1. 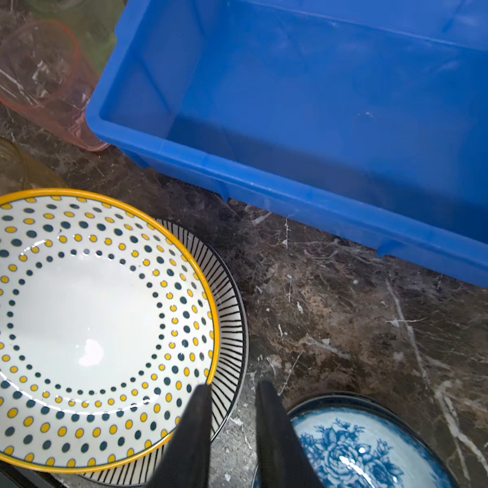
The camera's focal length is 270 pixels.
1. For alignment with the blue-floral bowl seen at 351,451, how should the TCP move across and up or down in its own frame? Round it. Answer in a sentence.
The alignment correction needed for the blue-floral bowl seen at 351,451 in the gripper frame is 8 cm to the right and 12 cm down.
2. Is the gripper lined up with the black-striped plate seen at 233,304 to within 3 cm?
No
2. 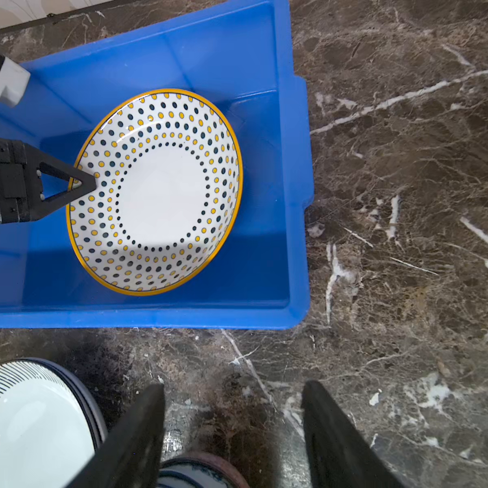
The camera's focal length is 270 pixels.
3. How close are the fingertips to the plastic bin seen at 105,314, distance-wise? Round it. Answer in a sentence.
The distance separating the plastic bin seen at 105,314 from the fingertips is 15 cm.
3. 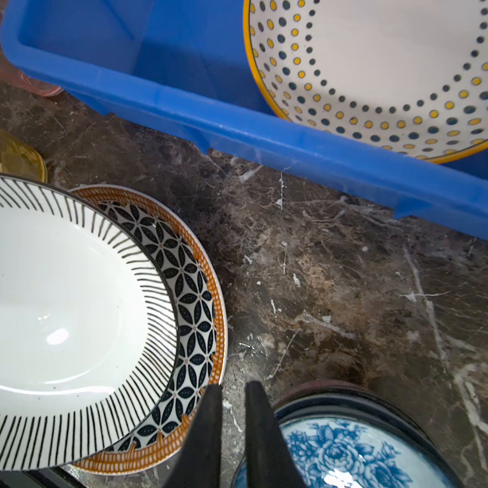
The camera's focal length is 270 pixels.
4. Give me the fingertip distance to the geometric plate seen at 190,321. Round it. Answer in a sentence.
From the end effector fingertips to the geometric plate seen at 190,321 it is 13 cm.
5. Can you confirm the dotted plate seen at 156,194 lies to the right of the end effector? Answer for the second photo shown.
No
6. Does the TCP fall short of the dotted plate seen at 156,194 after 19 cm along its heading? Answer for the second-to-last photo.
Yes
